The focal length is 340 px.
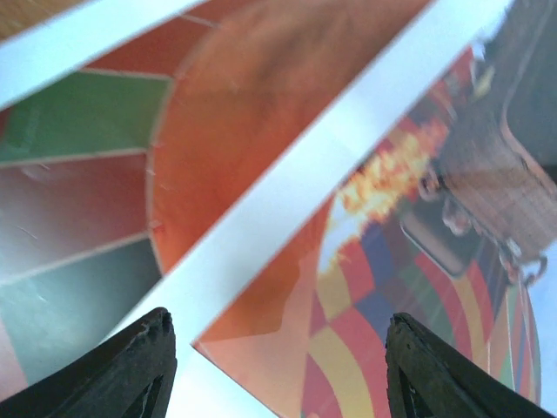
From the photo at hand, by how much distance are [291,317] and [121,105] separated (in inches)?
4.09

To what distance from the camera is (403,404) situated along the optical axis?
3.32 inches

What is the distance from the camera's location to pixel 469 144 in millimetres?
155

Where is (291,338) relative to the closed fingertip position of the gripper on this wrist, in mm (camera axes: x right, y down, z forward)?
(4, 21, 44)

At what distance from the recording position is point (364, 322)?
146 millimetres

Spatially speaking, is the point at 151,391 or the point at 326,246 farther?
the point at 326,246

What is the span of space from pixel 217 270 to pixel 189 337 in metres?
0.028

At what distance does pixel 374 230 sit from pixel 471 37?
100 mm

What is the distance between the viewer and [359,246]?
0.475 ft

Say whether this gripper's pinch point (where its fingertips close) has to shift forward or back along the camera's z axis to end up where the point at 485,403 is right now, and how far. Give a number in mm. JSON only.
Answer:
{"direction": "back", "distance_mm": 41}

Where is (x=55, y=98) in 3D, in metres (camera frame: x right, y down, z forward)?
(-0.078, -0.038, 0.117)

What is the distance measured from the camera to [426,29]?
0.488ft

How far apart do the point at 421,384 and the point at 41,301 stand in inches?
4.85

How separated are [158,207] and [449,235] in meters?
0.126

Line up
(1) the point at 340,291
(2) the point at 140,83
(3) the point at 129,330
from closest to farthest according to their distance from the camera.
(3) the point at 129,330
(2) the point at 140,83
(1) the point at 340,291

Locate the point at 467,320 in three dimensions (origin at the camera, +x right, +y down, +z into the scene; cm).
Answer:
(8.9, 5.3, 15.8)

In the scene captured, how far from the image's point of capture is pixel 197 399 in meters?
0.131

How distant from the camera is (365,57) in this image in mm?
143

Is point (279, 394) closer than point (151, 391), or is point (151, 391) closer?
point (151, 391)

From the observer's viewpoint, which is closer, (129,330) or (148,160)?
(129,330)

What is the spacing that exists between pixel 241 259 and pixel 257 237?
0.035 ft

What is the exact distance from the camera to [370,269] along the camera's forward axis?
0.146 meters

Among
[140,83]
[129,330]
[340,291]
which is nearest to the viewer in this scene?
[129,330]

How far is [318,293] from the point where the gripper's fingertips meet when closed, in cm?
4.8

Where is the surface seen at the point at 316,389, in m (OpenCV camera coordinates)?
(0.016, 0.077, 0.142)

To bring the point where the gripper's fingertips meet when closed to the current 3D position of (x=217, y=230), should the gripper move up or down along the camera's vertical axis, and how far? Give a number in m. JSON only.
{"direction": "up", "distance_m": 0.024}

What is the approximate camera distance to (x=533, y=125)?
16.3 centimetres
